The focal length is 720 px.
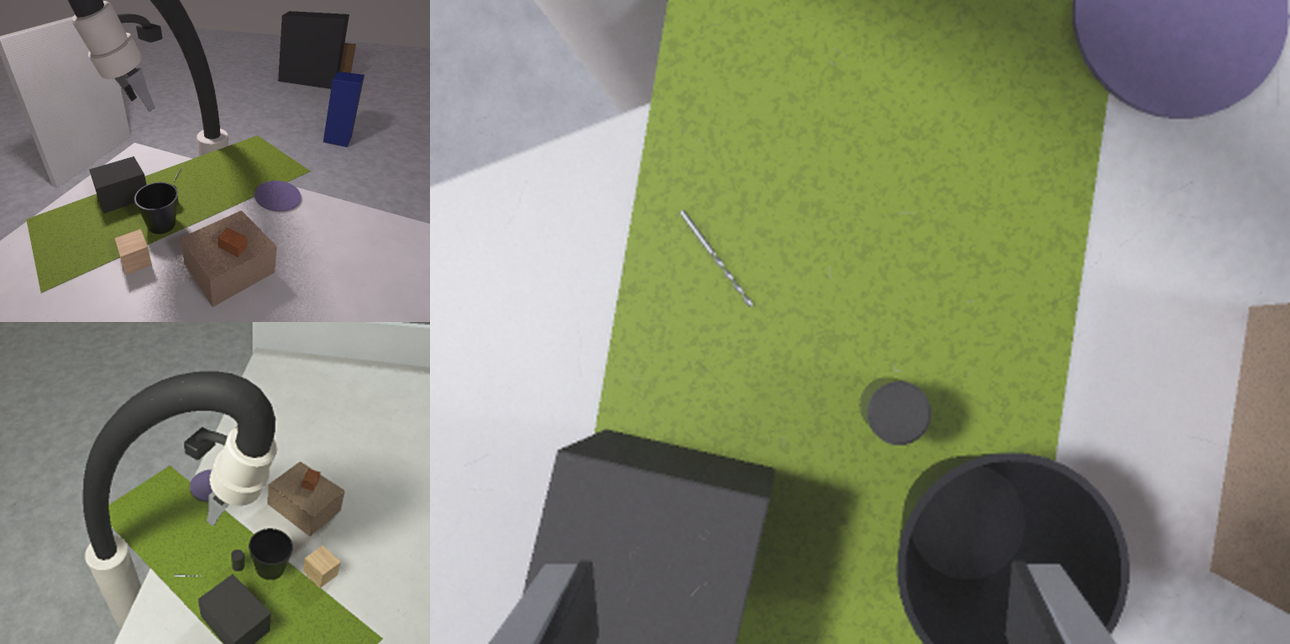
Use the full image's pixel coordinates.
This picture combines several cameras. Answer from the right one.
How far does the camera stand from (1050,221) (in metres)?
0.35

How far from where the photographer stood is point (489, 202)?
334 mm

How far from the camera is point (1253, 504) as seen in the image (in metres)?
0.33

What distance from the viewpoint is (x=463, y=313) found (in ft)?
1.09

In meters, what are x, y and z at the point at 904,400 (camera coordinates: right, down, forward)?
(0.018, 0.033, 0.302)

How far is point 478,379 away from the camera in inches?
13.01

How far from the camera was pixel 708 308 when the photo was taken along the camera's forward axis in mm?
339

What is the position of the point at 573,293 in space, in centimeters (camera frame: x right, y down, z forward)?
(-13.7, -1.4, 33.6)

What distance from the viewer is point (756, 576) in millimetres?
337

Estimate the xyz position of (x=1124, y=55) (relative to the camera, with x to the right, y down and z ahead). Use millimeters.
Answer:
(125, -128, 356)

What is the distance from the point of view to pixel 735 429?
13.33 inches

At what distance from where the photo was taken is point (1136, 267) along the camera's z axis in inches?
14.13
